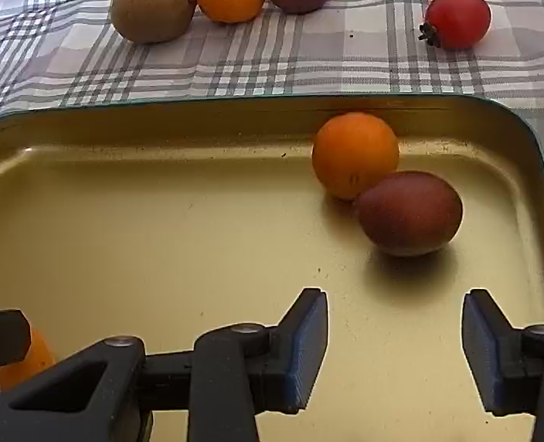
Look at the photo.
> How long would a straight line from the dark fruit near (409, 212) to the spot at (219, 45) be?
Around 17.9 cm
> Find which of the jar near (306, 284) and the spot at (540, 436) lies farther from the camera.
I can't spot any jar.
